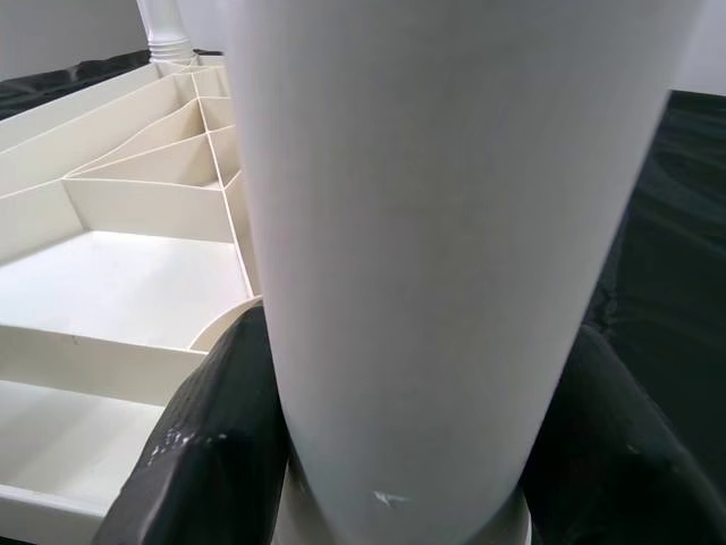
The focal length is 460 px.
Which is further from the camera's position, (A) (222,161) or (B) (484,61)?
(A) (222,161)

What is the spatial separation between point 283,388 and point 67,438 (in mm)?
168

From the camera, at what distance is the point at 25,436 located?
0.179m

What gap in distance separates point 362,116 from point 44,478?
7.44 inches

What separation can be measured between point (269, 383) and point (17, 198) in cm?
28.5

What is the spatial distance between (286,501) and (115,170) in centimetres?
27.4

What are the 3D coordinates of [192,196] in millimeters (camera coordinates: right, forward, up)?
(-97, 262, 42)

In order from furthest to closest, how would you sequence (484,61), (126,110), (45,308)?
(126,110) → (45,308) → (484,61)

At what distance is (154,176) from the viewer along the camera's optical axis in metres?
0.302

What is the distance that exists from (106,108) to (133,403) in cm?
26.3

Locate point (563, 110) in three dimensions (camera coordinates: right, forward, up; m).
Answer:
(0.020, 0.043, 0.015)

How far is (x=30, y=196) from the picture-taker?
27.0 cm

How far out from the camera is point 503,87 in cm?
4.2

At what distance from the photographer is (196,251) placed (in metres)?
0.281

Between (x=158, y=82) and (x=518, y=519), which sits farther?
(x=158, y=82)

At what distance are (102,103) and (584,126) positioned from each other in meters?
0.425

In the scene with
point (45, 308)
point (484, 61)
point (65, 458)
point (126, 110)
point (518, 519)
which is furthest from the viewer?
point (126, 110)

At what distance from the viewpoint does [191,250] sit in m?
0.282

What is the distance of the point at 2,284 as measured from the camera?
26.2 cm

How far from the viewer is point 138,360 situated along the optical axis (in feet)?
0.553

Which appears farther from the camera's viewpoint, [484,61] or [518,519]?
[518,519]

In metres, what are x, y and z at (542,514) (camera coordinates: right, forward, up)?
(0.024, 0.060, -0.033)

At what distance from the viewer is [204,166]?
12.67 inches
